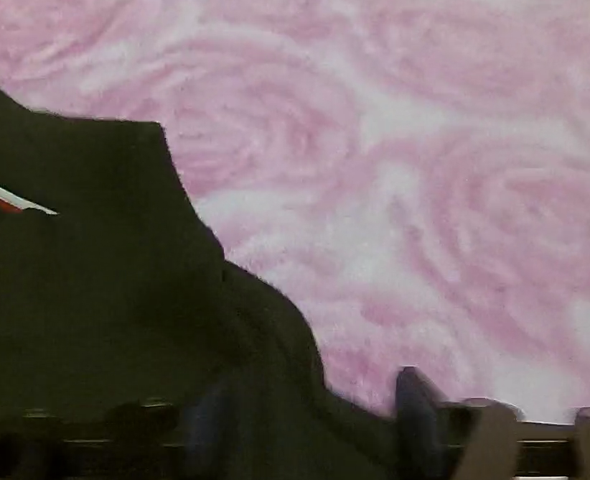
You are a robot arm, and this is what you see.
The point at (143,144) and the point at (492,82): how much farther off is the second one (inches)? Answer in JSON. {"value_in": 2.5}
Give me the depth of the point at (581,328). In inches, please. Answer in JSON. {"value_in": 8.1}
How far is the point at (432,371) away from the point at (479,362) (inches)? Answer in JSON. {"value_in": 0.8}
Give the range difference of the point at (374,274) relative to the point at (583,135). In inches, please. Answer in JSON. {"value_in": -2.6}
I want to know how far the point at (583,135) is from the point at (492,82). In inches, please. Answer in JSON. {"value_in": 2.5}
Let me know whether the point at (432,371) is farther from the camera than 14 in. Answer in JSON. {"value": false}
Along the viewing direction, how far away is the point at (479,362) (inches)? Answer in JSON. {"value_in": 7.6}
